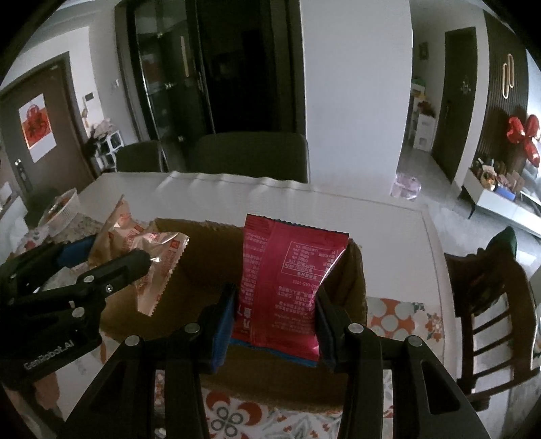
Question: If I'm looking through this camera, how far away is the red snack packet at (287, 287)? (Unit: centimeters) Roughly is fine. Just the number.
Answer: 10

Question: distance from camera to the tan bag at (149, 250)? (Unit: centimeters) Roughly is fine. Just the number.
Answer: 12

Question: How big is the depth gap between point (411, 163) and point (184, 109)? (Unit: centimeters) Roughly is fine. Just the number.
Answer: 82

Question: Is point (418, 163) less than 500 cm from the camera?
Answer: yes

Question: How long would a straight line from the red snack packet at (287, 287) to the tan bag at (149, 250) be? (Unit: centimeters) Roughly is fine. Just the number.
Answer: 9

